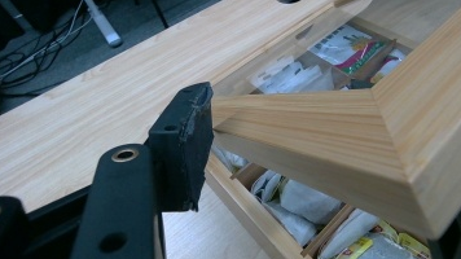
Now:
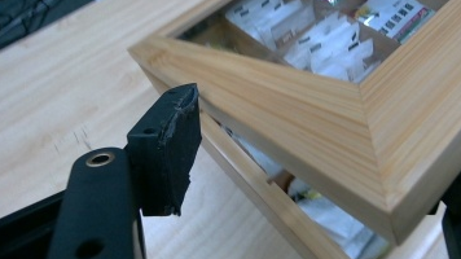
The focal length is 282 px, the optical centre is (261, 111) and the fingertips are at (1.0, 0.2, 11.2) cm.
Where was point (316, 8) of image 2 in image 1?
[334, 75]
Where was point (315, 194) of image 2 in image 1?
out of view
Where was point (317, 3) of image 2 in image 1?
[335, 70]
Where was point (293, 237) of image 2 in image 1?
out of view
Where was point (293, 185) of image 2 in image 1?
[323, 253]
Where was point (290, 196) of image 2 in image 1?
out of view
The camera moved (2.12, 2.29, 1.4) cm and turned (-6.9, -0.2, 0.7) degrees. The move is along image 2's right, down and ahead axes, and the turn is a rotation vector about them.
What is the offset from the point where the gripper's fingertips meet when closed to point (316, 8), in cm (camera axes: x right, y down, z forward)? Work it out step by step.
In image 1: (334, 75)
Lens distortion: small
Corrected for the turn = (334, 75) rotated by (6.9, 0.2, -0.7) degrees = (336, 39)
Shift in y = 39 - 8 = 31 px
Pixels from centre = 39 - 111 = -72 px
Depth = (focal length · move down - pixels from centre · move ahead) / shift = (282 · 2.29 - (-72) · 1.4) / 31 = (645.78 - (-100.8)) / 31 = 746.58 / 31 = 24.1 cm
Right of the camera = (x - centre x) · depth / focal length = (316 - 261) · 24.1 / 282 = 4.7 cm
Down from the camera = (y - centre y) · depth / focal length = (8 - 111) · 24.1 / 282 = -8.8 cm
Offset = (right, down, depth) - fingertips = (4.7, -8.8, 24.1) - (1.0, 0.2, 11.2) = (3.7, -9.0, 12.9) cm
Between the fingers? no
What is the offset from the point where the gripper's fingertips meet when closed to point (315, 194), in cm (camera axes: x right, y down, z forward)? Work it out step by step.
In image 1: out of view, so can't triangulate
Estimated depth ≈ 18.9 cm
Right of the camera = (x - centre x) · depth / focal length = (315 - 261) · 18.9 / 282 = 3.6 cm
Down from the camera = (y - centre y) · depth / focal length = (194 - 111) · 18.9 / 282 = 5.6 cm
Offset = (right, down, depth) - fingertips = (3.6, 5.6, 18.9) - (1.0, 0.2, 11.2) = (2.6, 5.4, 7.7) cm
Between the fingers? no
